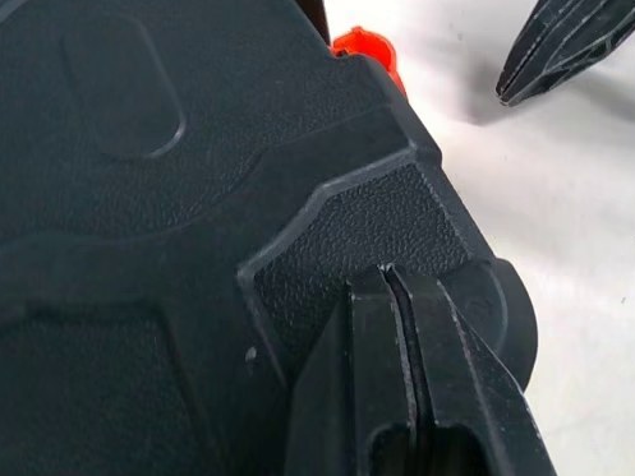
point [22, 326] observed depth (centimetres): 10
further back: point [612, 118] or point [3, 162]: point [612, 118]
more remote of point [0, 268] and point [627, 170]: point [627, 170]
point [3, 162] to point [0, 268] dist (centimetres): 3
